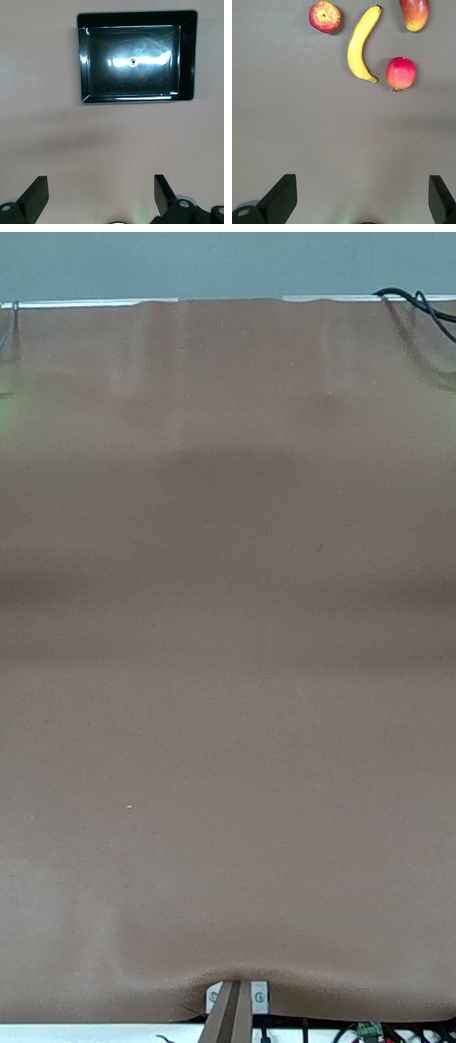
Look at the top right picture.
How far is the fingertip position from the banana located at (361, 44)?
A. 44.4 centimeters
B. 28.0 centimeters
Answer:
A
